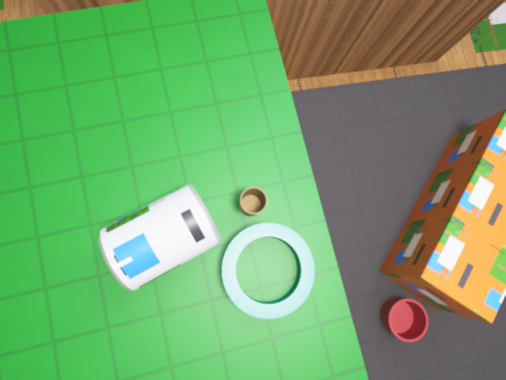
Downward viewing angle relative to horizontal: 79°
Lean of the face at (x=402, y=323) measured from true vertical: 90°
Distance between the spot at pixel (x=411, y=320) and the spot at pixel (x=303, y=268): 6 inches
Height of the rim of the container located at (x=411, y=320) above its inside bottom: 1 inch
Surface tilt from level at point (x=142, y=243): 2°
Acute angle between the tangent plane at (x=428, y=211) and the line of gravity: 0°
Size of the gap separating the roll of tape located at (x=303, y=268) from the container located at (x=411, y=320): 4 inches
